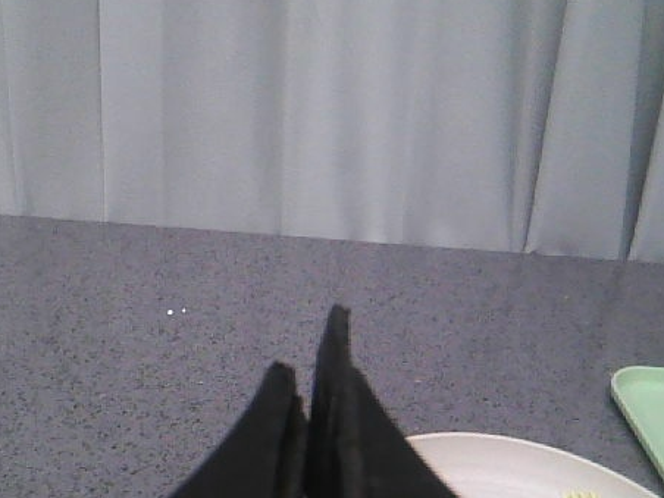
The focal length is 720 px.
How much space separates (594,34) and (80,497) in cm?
58.2

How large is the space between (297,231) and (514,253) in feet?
0.771

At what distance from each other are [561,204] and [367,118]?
22.2 centimetres

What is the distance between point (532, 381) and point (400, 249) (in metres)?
0.253

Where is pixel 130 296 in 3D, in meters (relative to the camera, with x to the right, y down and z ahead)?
(-0.173, 0.040, 0.613)

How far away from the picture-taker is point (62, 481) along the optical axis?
1.327 ft

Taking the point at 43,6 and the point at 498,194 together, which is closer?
the point at 43,6

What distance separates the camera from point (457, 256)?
75.8 centimetres

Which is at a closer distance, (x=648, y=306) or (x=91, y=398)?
(x=91, y=398)

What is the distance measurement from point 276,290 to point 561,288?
10.95 inches

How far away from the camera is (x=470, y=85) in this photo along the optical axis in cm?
71.3

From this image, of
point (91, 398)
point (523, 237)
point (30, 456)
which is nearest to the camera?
point (30, 456)

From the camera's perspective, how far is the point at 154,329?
0.565 metres

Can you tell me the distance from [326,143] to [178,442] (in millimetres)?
382

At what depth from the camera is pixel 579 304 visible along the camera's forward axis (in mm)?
673

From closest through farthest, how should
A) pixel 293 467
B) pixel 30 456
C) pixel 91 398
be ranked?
pixel 293 467, pixel 30 456, pixel 91 398

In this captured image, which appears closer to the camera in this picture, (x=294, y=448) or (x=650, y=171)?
(x=294, y=448)

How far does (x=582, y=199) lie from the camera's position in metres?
0.753

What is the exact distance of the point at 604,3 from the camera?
26.37 inches

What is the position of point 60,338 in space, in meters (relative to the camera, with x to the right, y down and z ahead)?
(-0.205, 0.068, 0.543)

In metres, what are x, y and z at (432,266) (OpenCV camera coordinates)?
(0.102, 0.018, 0.728)

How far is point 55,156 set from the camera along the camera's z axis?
732mm

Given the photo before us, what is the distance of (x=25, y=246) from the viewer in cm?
69.0
